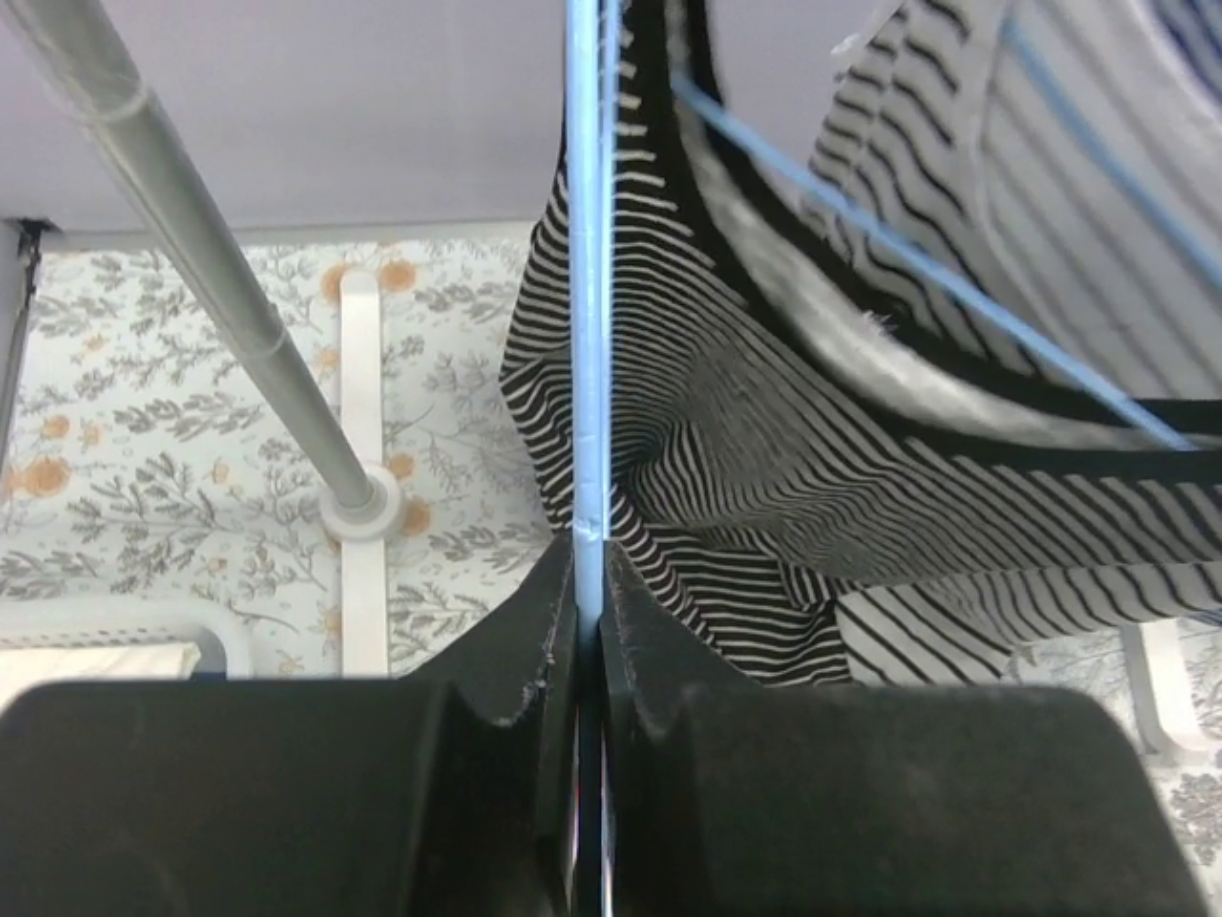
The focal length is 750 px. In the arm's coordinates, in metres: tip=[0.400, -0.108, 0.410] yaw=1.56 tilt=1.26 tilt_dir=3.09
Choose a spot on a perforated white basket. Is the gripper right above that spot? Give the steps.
Perforated white basket: at (86, 619)
Spot straight below the gripper: (529, 702)
Error right in the picture ~ -0.245 m
Error up in the picture ~ 0.031 m
Picture right, in the arm's axes = (cos(yaw), sin(yaw)) = (cos(1.56), sin(1.56)) = (0.011, 1.000)
Picture up, in the arm's axes = (-sin(yaw), cos(yaw)) = (-1.000, 0.011)
Move = error right * picture right + error up * picture up = -0.245 * (0.011, 1.000) + 0.031 * (-1.000, 0.011) = (-0.034, -0.245) m
Goal = tip + move = (0.400, -0.108) + (-0.034, -0.245) = (0.366, -0.353) m
Distance to move = sqrt((-0.034)**2 + (-0.245)**2) = 0.247 m
Lined up (within 0.02 m)? 0.247 >= 0.02, so no
